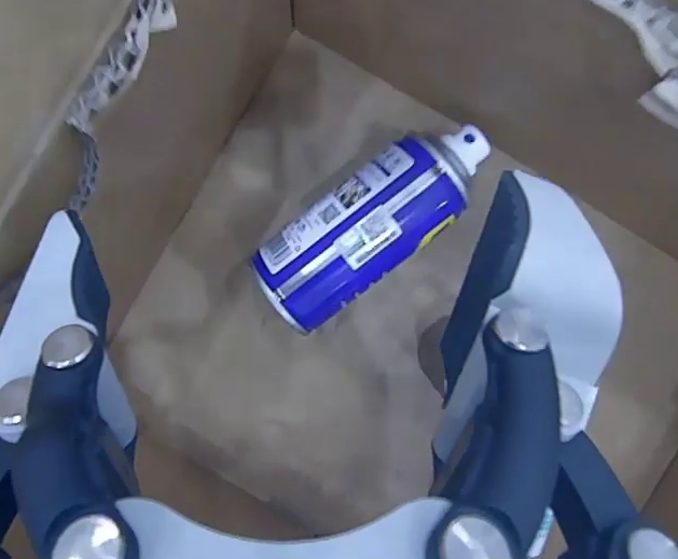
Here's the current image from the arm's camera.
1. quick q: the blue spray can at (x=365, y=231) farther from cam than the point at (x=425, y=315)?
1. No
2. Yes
1
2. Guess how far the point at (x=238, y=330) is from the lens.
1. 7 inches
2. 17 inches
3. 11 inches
3
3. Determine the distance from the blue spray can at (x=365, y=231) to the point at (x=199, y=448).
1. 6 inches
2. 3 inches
1
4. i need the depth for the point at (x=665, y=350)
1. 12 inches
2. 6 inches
1
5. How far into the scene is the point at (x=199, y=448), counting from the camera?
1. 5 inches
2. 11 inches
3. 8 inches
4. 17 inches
2
